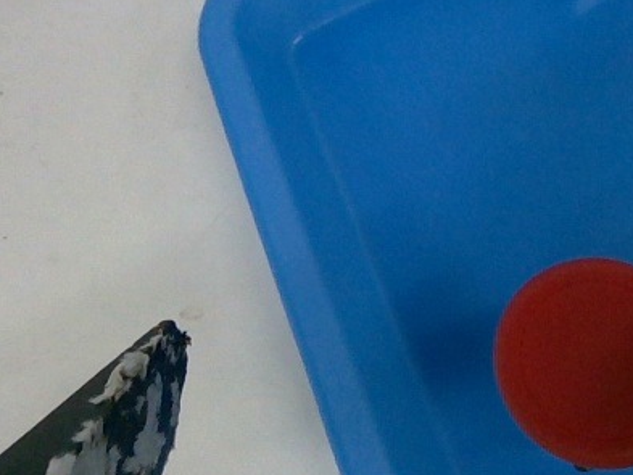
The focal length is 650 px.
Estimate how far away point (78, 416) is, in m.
0.076
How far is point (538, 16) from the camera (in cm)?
22.6
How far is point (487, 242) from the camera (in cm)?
20.3
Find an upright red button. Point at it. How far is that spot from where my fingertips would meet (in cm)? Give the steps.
Where the fingertips would meet: at (460, 338), depth ~ 10.0 cm
Upright red button: at (601, 363), depth ~ 11.4 cm
Ahead = object depth - fingertip depth = 11.4 - 10.0 = 1.4 cm
Right of the fingertips ~ 2.6 cm
Down from the fingertips ~ 0.8 cm
Total distance = sqrt(ahead**2 + right**2 + down**2) = sqrt(1.4**2 + 2.6**2 + 0.8**2) = 3.1 cm
